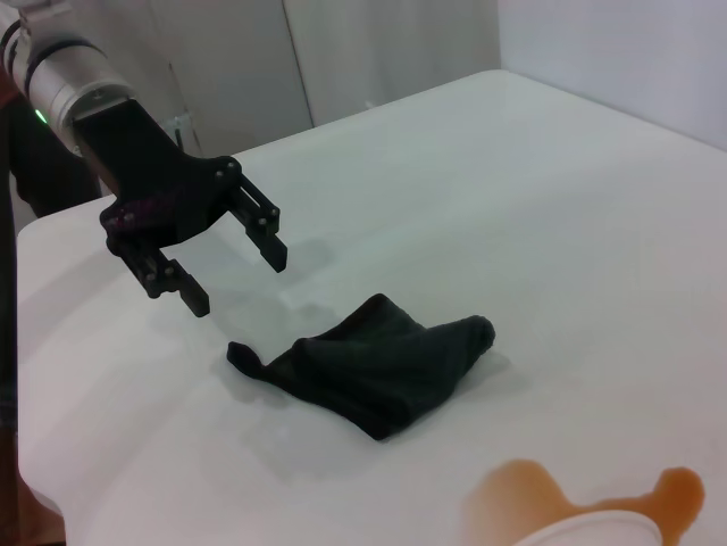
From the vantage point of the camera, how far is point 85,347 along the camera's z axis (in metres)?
0.511

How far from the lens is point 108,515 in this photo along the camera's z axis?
37.9 cm

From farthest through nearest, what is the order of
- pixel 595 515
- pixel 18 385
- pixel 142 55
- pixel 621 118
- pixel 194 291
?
pixel 142 55, pixel 621 118, pixel 18 385, pixel 194 291, pixel 595 515

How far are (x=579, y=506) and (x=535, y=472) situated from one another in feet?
0.092

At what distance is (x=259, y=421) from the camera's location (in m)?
0.419

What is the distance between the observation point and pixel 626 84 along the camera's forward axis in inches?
26.08

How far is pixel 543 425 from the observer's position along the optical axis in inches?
14.83

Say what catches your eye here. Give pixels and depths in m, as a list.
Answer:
- rag (374, 361): 0.412 m

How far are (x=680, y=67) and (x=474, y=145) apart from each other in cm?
19.3

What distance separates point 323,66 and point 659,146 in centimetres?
143.1

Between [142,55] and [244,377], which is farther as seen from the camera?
[142,55]

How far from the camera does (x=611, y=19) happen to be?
0.649 meters

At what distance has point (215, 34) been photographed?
1.901 meters

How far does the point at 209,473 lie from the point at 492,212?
12.40 inches

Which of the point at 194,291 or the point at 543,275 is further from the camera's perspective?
the point at 543,275

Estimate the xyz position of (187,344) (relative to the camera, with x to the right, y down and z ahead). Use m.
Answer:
(-0.131, 0.049, 0.496)

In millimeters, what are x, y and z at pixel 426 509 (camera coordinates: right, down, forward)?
(28, 117, 347)

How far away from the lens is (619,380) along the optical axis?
0.396 m
